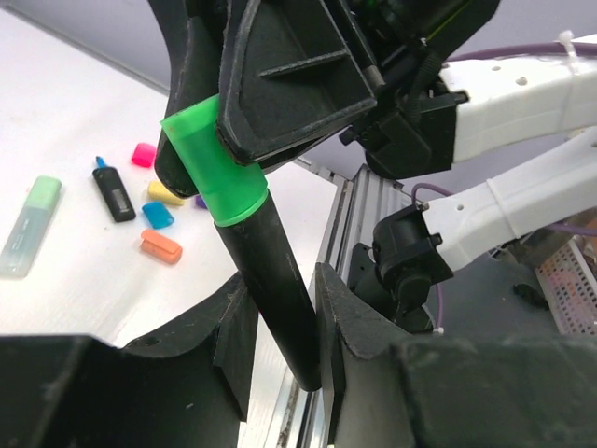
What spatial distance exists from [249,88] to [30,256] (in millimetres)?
327

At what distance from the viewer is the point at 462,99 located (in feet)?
0.784

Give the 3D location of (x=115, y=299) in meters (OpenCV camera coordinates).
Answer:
(-0.180, 0.067, 0.350)

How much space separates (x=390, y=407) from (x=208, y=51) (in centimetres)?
12.3

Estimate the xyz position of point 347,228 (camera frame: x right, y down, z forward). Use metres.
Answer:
(0.074, -0.002, 0.585)

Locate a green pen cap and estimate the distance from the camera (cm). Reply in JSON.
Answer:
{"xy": [213, 176], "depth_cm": 10.2}

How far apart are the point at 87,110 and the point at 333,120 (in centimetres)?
49.4

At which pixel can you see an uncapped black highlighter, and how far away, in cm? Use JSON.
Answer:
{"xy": [115, 191], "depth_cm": 41.3}

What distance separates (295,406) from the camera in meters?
0.356

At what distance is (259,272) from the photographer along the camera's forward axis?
11.6 centimetres

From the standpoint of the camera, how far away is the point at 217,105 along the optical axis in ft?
0.330

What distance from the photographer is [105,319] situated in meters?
0.334

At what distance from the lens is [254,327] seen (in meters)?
0.120

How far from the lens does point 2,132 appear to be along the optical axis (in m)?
0.419

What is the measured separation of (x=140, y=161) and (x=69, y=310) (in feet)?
0.706

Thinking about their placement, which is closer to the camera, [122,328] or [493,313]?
[122,328]

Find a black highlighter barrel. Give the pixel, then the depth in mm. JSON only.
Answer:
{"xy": [271, 281], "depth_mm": 118}

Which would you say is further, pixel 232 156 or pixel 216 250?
pixel 216 250

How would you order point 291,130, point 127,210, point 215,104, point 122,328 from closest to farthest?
point 215,104, point 291,130, point 122,328, point 127,210

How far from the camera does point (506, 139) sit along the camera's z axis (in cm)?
26.2
